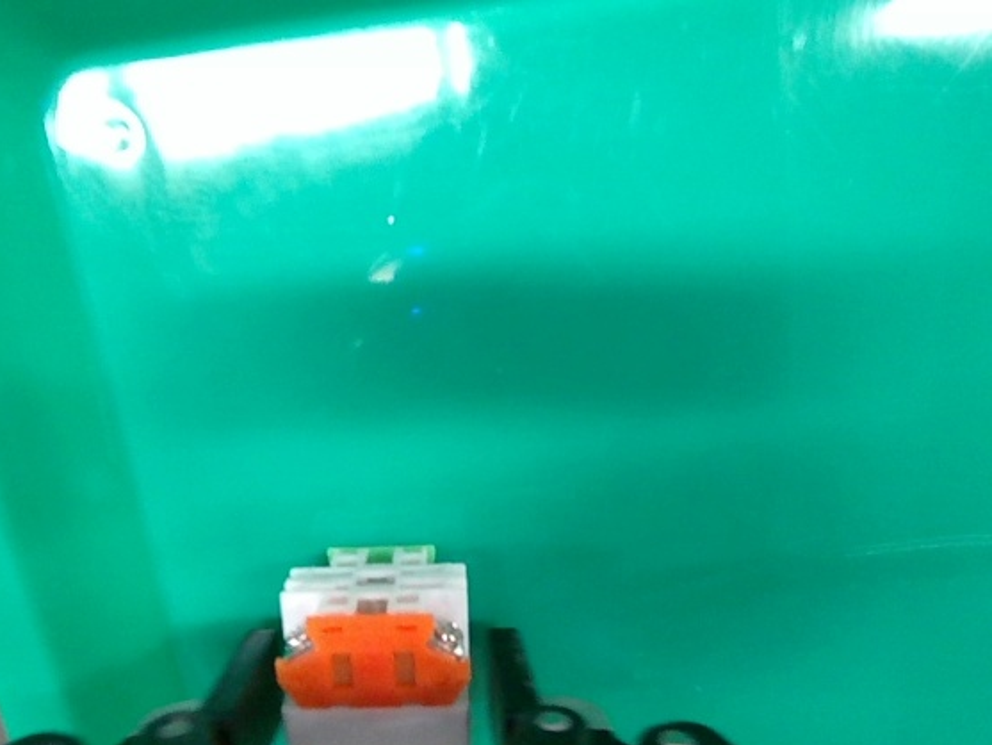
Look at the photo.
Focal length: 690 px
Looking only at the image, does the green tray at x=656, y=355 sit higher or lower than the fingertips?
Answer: higher
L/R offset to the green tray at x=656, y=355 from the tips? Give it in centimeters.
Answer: right: 5.7
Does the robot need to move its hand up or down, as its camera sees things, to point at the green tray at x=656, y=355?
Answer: up
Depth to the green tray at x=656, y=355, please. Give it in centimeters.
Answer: 13.9
